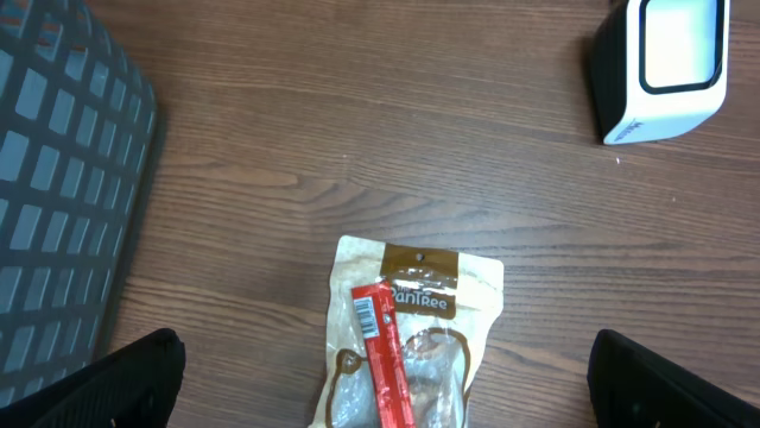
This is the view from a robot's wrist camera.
Prompt: Given the gripper's current pointing direction, how far ahead of the fingertips is the white barcode label at (362, 303), in inches?
Response: 7.5 inches

Prompt: Looking down the gripper's axis, how far ahead of the tips is the beige snack bag at (447, 283), in inches?
Response: 8.4 inches

Prompt: The beige snack bag at (447, 283) is on the left or the right of the end effector?
Response: right

Prompt: My fingers vs the white barcode label at (362, 303): how far apart, left to right, in inches?
Response: 0.6 inches to the left

